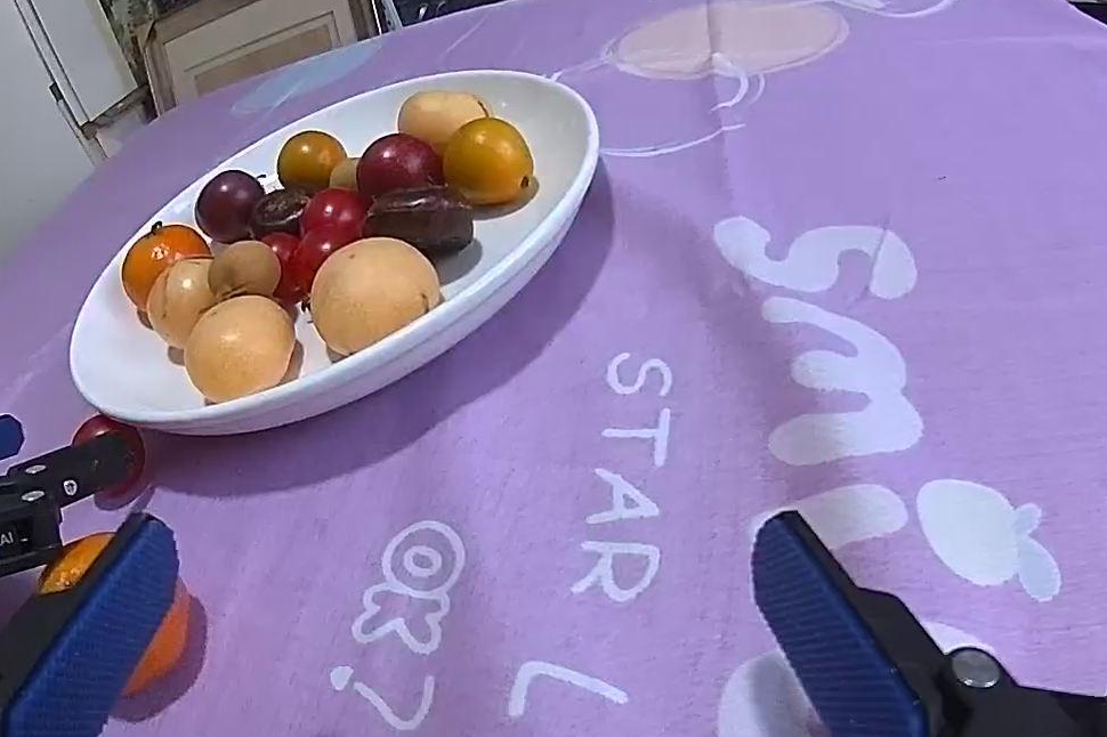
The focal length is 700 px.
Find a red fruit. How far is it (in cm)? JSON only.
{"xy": [401, 162], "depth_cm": 29.7}
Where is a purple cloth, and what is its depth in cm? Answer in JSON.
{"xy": [907, 260], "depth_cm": 20.9}
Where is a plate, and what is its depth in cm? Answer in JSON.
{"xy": [128, 373], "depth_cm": 28.8}
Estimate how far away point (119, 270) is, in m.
0.35
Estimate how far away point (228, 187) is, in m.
0.35
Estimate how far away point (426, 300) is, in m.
0.24
